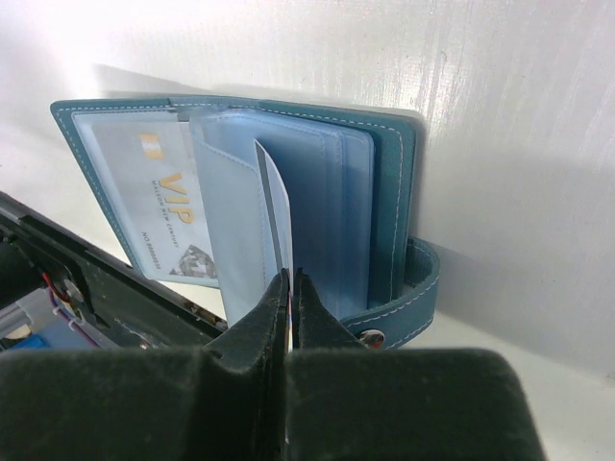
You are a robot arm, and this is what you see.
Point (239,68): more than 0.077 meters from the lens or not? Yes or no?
yes
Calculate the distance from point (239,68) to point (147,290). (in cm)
23.4 centimeters
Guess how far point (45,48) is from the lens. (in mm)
201 millimeters
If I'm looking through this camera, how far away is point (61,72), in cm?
20.4 centimeters
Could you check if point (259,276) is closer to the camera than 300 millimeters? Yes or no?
yes
